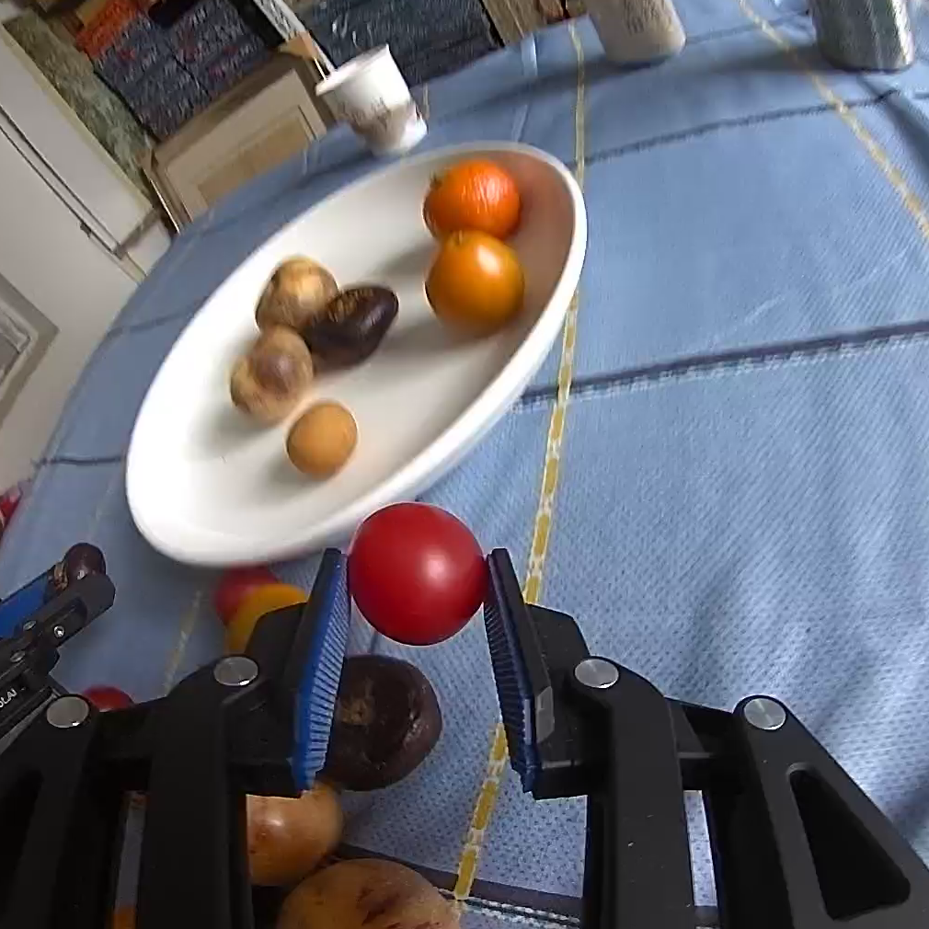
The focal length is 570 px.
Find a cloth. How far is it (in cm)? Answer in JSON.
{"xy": [852, 449], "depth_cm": 12.6}
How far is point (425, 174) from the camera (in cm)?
30.8
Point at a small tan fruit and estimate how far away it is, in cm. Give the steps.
Location: (325, 432)
Opposite edges: (295, 467), (349, 413)
Apparent size = sqrt((349 - 295)**2 + (467 - 413)**2) = 76 px
True size ~ 2.9 cm
Depth = focal length * true size / apparent size = 570 * 2.9 / 76 = 21.8 cm
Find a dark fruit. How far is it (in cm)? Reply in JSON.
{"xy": [386, 719], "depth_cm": 13.5}
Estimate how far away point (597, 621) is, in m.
0.142
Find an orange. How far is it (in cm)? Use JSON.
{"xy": [478, 196], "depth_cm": 23.8}
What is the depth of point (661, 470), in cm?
15.8
